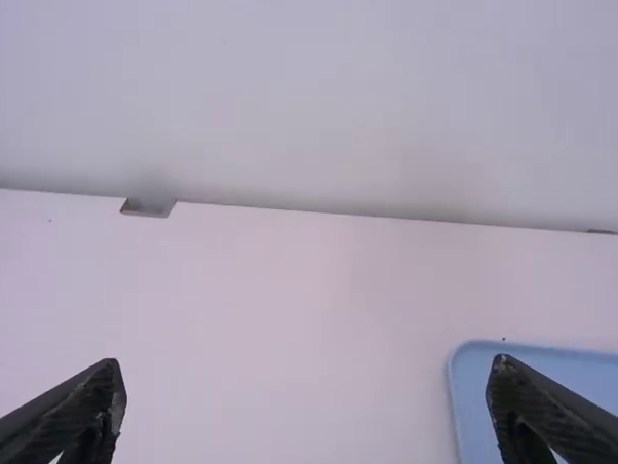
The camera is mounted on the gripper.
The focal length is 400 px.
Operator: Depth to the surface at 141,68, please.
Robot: 42.5 cm
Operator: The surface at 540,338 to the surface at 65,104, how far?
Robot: 57.2 cm
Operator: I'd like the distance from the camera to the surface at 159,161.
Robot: 50.7 cm
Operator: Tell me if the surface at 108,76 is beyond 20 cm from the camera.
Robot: yes
